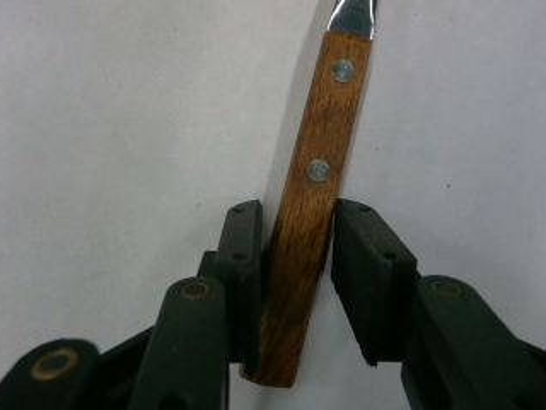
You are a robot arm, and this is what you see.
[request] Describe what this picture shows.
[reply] Two dark gripper fingers sit on either side of a brown wooden handle with two metal rivets, which lies on a plain, pale surface.
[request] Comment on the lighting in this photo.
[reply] The lighting is soft and fairly even, with only faint shadows.
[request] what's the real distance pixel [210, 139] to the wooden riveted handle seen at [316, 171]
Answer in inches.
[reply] approx. 1.4 inches
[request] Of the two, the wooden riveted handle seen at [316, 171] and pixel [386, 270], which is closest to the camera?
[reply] pixel [386, 270]
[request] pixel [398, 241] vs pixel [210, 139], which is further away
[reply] pixel [210, 139]
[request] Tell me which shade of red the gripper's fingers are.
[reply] They're not red; they're dark, nearly black.
